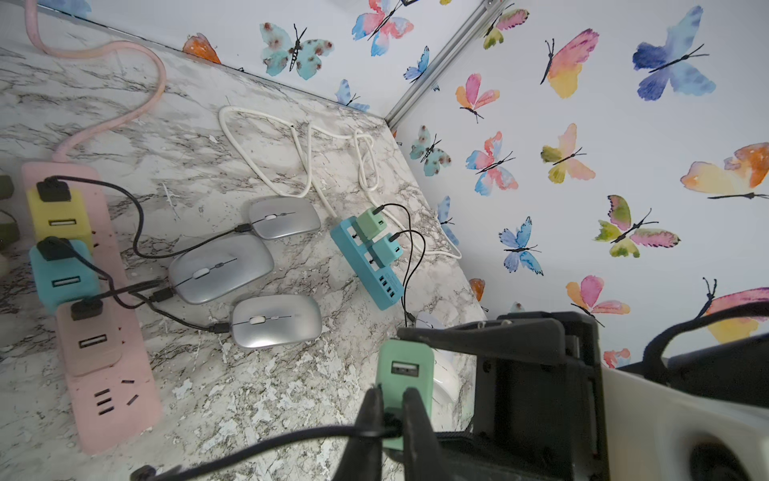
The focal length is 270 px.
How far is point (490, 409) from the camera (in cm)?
15.0
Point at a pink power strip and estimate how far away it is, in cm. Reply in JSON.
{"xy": [116, 401], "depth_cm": 20.5}
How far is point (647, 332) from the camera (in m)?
0.584
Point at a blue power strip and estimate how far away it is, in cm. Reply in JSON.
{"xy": [380, 281], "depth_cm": 45.8}
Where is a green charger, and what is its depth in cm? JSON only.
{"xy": [407, 359], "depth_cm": 10.3}
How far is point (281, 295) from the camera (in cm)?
35.0
